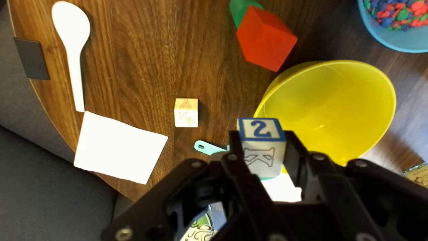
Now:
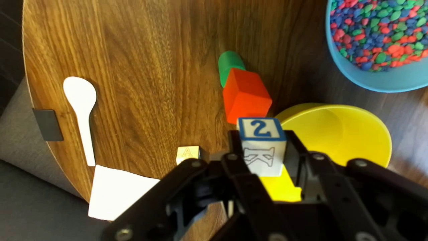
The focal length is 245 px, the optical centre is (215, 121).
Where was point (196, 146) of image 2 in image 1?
[195, 99]
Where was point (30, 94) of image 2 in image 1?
[11, 19]
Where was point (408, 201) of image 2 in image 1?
on the gripper
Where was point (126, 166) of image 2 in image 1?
[118, 115]
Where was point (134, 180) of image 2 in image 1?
[126, 132]
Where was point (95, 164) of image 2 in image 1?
[84, 110]
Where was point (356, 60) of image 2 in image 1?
[378, 14]
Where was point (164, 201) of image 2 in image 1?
on the gripper
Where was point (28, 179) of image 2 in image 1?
[2, 133]
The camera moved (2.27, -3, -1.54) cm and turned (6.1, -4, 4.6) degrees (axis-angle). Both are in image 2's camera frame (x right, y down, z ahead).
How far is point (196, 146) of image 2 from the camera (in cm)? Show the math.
Match in image 1: (195, 99)
Lens distortion: small
Without the rotation = (195, 99) rotated by (-6.1, 4, -4.6) degrees = (212, 126)
Parallax in y = 126 - 146 = -20 px
Pixels from centre = 126 - 121 = 5 px
Depth = (focal length * move down - pixels from centre * move ahead) / parallax = (245 * (-3) - 5 * (-1.54)) / (-20) = (-735 - (-7.7)) / (-20) = -727.3 / (-20) = 36.4 cm
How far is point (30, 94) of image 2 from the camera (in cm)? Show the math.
Match in image 1: (11, 19)
Lens distortion: small
Without the rotation = (11, 19) rotated by (-6.1, 4, -4.6) degrees = (39, 67)
Parallax in y = 67 - 94 = -27 px
Pixels from centre = 67 - 121 = -54 px
Depth = (focal length * move down - pixels from centre * move ahead) / parallax = (245 * (-3) - (-54) * (-1.54)) / (-27) = (-735 - 83.16) / (-27) = -818.16 / (-27) = 30.3 cm
